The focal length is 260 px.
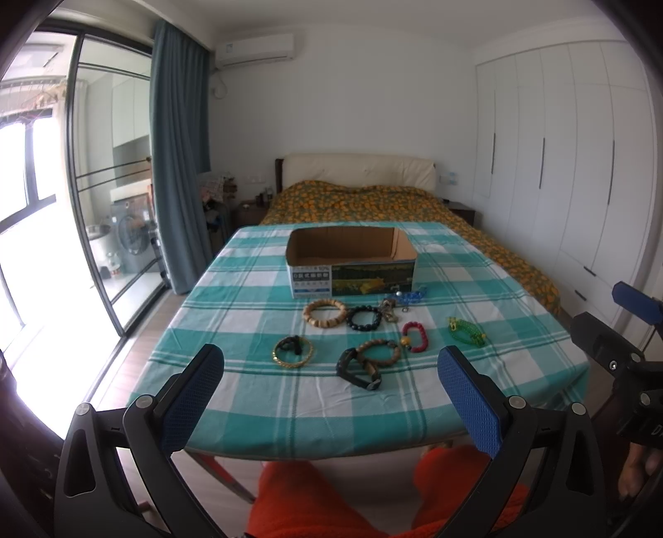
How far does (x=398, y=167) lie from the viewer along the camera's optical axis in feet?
8.04

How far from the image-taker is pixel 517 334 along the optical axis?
0.41m

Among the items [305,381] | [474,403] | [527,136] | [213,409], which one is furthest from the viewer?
[527,136]

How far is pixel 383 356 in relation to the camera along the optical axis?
39.8 cm

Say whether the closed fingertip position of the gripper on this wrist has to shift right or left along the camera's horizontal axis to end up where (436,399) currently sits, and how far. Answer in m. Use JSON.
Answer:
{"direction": "right", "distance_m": 0.154}

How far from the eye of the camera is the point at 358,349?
40.4 centimetres

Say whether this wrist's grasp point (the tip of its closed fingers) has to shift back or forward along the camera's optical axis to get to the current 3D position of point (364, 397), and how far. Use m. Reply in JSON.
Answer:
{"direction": "forward", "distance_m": 0.197}

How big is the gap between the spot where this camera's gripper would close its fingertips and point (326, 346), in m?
0.30

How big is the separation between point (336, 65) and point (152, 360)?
2.89 m

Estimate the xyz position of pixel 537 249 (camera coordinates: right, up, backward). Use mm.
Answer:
(1877, 221, -1737)

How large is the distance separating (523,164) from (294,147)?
7.690ft

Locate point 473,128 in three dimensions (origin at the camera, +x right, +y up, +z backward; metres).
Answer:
(1.717, 1.738, -2.333)

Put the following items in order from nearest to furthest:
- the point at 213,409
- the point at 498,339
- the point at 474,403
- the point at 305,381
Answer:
the point at 474,403 → the point at 213,409 → the point at 305,381 → the point at 498,339

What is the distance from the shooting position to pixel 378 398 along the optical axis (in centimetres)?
32.5

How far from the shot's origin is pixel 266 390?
33.8 cm

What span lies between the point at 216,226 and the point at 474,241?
7.338 feet

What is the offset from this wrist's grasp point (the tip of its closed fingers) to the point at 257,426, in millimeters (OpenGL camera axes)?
(-93, -164, -152)

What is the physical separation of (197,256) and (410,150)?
2397mm

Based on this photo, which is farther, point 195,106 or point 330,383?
point 195,106

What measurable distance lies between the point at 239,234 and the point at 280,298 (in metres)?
0.50

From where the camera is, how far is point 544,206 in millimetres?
1581

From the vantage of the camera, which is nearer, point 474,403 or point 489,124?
point 474,403

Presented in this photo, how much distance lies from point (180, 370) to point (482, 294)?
0.66 meters

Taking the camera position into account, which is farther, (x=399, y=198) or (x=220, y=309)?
(x=399, y=198)

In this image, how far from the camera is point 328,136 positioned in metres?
2.41

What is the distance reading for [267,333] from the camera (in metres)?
0.45

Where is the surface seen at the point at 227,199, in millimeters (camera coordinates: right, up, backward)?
(-1071, 788, -2477)
